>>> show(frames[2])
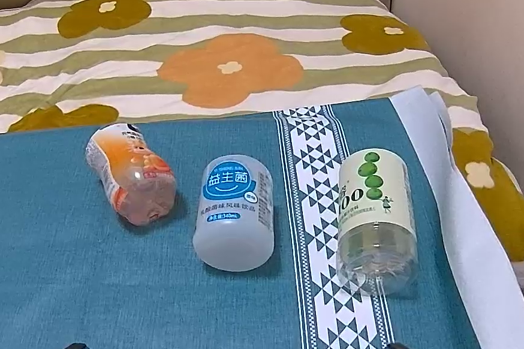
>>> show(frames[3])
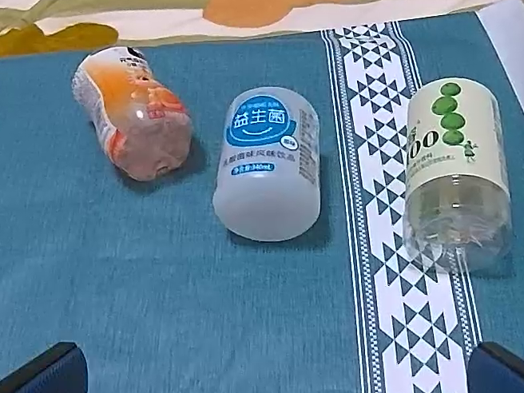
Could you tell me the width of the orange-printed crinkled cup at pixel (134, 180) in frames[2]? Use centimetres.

5.4

